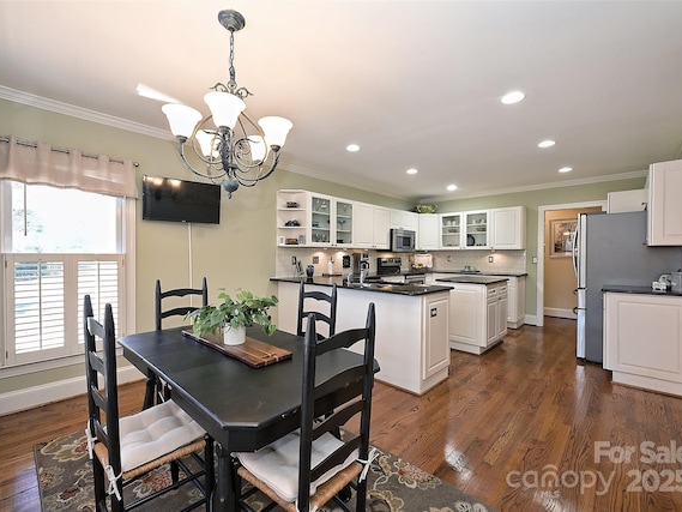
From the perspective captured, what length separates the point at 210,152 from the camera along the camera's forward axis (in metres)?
2.21

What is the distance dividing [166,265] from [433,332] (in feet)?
9.12

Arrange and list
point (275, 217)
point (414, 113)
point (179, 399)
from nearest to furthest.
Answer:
point (179, 399)
point (414, 113)
point (275, 217)

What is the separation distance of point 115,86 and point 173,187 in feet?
3.40

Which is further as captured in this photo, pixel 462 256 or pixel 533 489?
pixel 462 256

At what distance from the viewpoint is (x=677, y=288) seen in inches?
124

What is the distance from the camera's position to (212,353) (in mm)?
1747

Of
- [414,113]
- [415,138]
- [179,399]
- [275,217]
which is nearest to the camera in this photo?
[179,399]

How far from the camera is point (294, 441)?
140 cm

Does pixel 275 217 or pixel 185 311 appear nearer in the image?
pixel 185 311

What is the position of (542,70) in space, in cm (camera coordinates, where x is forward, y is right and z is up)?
(215, 134, 123)

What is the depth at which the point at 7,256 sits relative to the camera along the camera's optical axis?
242cm

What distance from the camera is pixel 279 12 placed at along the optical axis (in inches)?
64.4

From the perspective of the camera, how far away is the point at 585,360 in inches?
154

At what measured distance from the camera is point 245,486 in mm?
1814

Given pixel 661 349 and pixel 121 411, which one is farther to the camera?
pixel 661 349

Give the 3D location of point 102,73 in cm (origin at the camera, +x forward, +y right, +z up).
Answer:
(219, -166, 127)

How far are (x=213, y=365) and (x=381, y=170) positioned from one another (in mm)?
3908

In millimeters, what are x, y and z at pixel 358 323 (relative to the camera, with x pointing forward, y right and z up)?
(3343, 184, -701)

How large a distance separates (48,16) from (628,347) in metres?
5.15

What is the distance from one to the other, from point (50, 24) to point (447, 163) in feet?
13.3

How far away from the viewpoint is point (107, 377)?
1228mm

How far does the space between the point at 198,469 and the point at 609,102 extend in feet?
13.1
